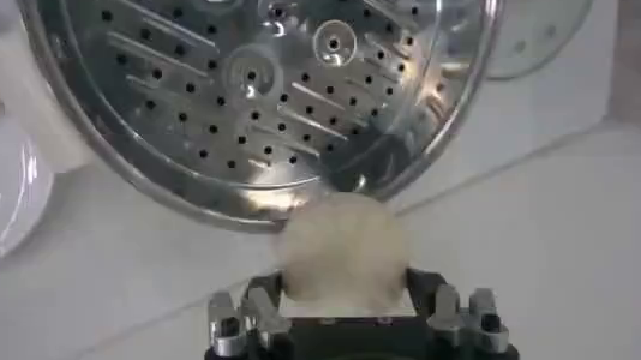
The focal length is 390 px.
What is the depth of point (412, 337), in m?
0.12
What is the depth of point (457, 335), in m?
0.13
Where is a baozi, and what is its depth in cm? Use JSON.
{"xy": [341, 250], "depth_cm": 19.8}
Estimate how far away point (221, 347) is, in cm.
12.3
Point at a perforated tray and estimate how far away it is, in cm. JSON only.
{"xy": [264, 65], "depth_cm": 30.8}
